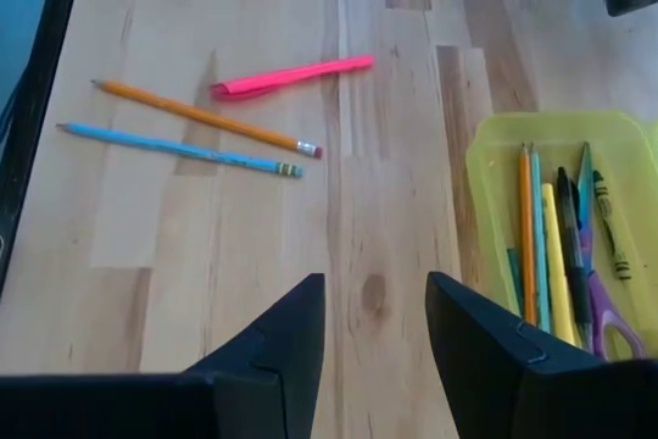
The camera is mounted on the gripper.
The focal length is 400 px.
Seen from the gripper's frame, the fingertips reach the orange pencil located at (113, 87) by moving 0.188 metres left, 0.045 metres up and 0.228 metres forward.
The forward offset of the yellow marker located at (557, 298) from the gripper's fingertips along the approach axis is 0.139 metres.
I need to move sideways to line up with the light blue pencil located at (162, 145), and the move is 0.144 metres left.
Aiming the tool tip at the yellow marker located at (557, 298) without moving forward requires 0.140 metres right and 0.090 metres down.
For the TCP to aim directly at the purple-handled scissors located at (606, 316), the required in-plane correction is 0.177 metres right and 0.105 metres down.
For the arm to point straight at the light blue pencil located at (162, 145), its up/down shift in the gripper's own frame is 0.004 metres up.
